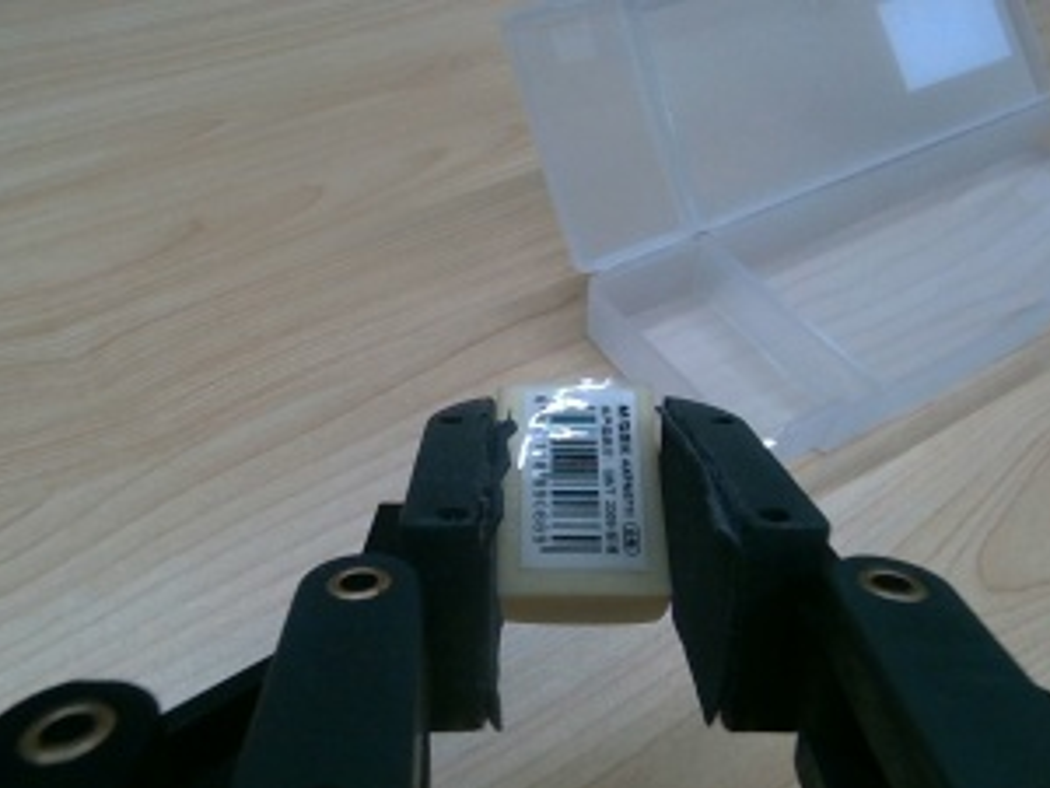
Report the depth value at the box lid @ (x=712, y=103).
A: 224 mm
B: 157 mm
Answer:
A: 224 mm
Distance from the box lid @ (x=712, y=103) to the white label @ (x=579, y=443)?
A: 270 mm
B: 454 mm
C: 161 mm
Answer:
C: 161 mm
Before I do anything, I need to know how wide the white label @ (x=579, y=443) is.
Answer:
15 mm
